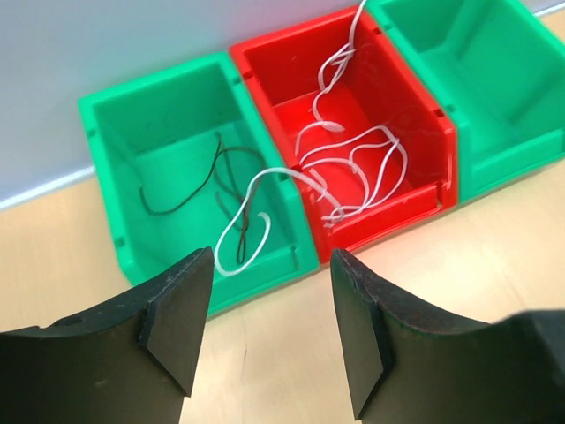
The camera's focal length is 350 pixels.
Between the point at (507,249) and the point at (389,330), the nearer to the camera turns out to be the point at (389,330).
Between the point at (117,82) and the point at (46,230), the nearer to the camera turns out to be the point at (117,82).
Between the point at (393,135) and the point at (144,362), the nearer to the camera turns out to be the point at (144,362).
